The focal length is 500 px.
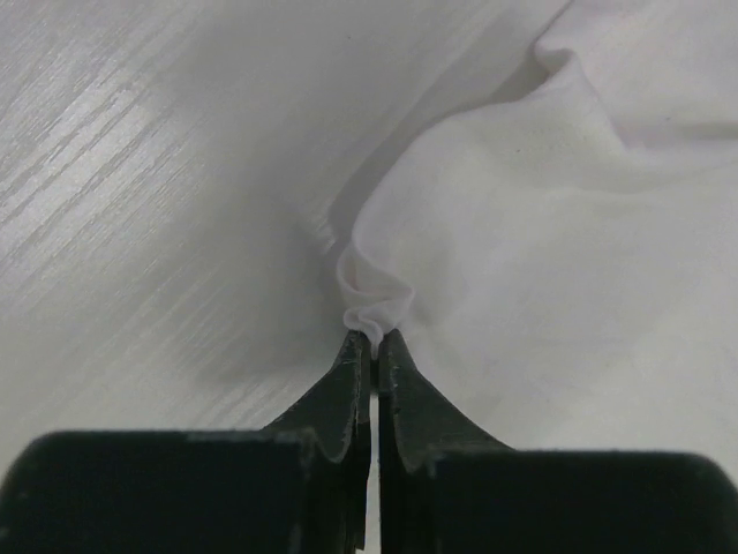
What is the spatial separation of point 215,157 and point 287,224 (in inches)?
0.98

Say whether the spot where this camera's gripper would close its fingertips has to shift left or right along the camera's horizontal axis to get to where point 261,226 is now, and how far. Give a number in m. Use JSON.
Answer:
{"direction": "left", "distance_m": 0.030}

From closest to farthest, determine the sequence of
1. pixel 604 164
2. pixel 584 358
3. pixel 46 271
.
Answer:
pixel 46 271, pixel 604 164, pixel 584 358

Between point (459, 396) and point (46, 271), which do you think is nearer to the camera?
point (46, 271)

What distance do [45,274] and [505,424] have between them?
151 mm

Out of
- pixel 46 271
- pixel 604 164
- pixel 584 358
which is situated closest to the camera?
pixel 46 271

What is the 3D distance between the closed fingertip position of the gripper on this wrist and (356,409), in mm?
61

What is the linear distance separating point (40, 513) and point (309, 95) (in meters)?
0.113

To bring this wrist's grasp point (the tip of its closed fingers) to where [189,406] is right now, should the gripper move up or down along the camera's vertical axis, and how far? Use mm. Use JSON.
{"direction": "down", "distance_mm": 19}

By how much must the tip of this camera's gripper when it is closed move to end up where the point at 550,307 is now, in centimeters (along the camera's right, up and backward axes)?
(6.0, 0.8, -2.0)

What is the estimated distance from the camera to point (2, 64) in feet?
0.352

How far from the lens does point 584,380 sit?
184 millimetres

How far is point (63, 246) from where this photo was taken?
0.399ft

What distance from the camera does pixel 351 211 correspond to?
0.139 metres

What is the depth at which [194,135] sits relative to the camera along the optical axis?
0.400 ft

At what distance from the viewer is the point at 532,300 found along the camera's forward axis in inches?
6.53

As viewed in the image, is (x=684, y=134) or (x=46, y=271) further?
(x=684, y=134)

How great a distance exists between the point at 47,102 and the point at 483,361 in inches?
5.57

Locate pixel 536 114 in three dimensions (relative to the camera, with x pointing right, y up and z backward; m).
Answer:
(0.047, 0.046, -0.140)

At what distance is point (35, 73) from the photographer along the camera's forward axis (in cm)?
10.9

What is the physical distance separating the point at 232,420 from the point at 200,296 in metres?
0.041

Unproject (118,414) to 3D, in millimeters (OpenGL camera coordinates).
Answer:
(-70, -38, -139)

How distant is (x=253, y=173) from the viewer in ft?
0.421

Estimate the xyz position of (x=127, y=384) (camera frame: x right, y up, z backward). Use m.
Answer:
(-0.066, -0.030, -0.137)

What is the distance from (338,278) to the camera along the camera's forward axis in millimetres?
141

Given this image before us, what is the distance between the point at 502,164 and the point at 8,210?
128 millimetres
